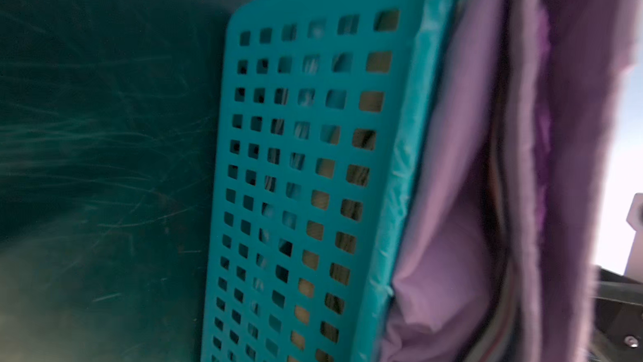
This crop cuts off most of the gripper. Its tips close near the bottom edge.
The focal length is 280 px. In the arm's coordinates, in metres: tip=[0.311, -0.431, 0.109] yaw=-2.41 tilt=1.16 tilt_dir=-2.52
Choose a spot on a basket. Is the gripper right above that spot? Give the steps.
Basket: at (334, 44)
Where the gripper would land: (283, 327)
Gap right in the image ≈ 0.036 m
Gap up in the image ≈ 0.086 m
Image right, in the arm's axes = (cos(yaw), sin(yaw)) = (cos(-2.41), sin(-2.41)) = (-0.744, -0.668)
Image up, in the arm's axes = (-sin(yaw), cos(yaw)) = (0.668, -0.744)
Move = gap right × image right + gap up × image up = 0.036 × (-0.744, -0.668) + 0.086 × (0.668, -0.744) = (0.031, -0.088) m
Target = tip + move = (0.311, -0.431) + (0.031, -0.088) = (0.342, -0.519) m
Length of the move = √(0.031² + (-0.088)²) = 0.093 m
Lined up (within 0.02 m)? 0.093 ≥ 0.02, so no
